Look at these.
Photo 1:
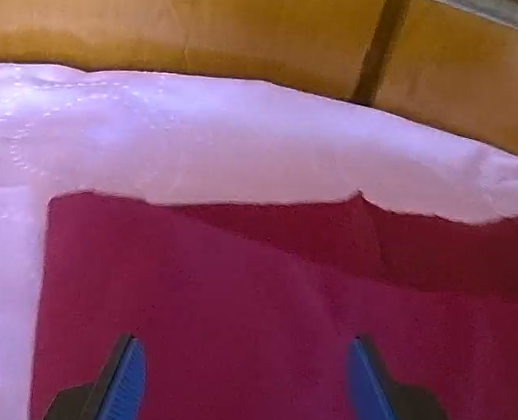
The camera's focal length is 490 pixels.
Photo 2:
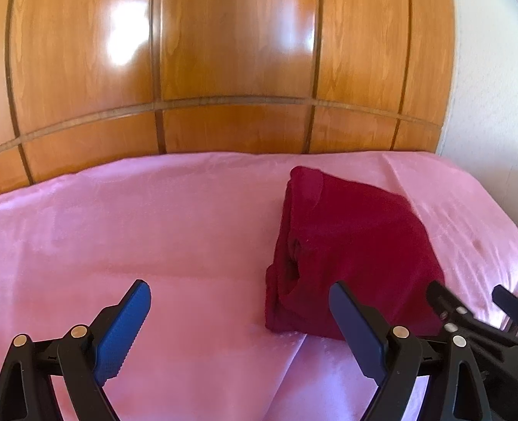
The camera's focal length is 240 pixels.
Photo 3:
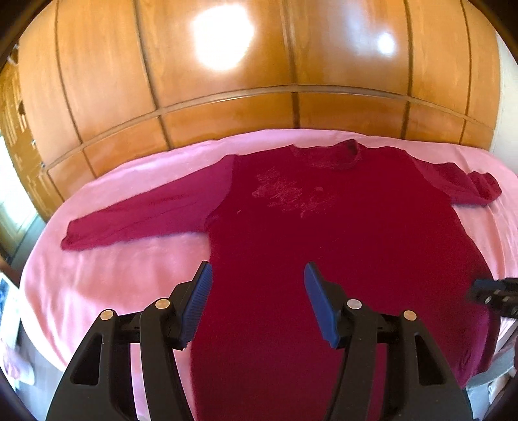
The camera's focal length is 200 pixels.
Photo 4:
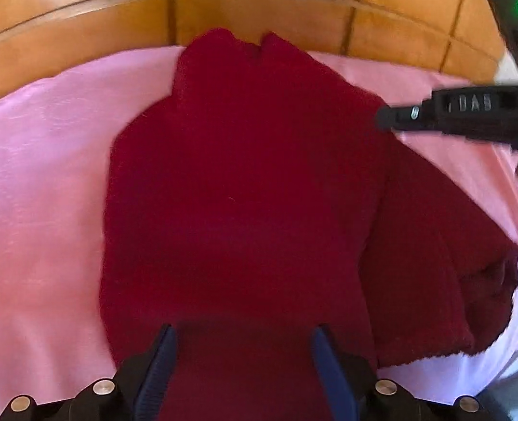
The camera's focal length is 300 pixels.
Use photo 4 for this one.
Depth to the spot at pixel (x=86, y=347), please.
0.114m.
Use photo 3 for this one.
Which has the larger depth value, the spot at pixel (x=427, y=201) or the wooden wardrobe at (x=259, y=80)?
The wooden wardrobe at (x=259, y=80).
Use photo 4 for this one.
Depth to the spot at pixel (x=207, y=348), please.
0.101m.
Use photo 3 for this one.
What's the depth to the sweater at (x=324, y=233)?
0.239m.
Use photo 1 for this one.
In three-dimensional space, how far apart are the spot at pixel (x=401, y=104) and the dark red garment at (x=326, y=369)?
0.295m.
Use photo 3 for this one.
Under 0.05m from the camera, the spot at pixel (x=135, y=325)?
No.
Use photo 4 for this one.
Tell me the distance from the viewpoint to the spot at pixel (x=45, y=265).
0.143m.
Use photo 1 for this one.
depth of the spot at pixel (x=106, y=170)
0.279m.
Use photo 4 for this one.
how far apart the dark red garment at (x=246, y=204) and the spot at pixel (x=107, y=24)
0.494m.
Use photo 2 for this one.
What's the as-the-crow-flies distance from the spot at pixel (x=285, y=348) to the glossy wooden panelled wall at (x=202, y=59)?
0.531m.
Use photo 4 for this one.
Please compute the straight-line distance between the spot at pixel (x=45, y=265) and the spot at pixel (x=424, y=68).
0.886m.
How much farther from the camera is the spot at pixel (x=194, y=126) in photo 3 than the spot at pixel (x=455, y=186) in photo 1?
0.162m.
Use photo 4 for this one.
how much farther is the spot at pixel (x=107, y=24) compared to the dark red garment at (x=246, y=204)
0.257m.
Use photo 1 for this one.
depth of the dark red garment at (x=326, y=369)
0.185m.
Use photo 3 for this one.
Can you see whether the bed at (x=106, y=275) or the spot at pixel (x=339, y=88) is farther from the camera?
The spot at pixel (x=339, y=88).
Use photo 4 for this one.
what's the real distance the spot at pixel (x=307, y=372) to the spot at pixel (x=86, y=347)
0.104m.
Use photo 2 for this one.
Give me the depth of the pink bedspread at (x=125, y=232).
0.295m.
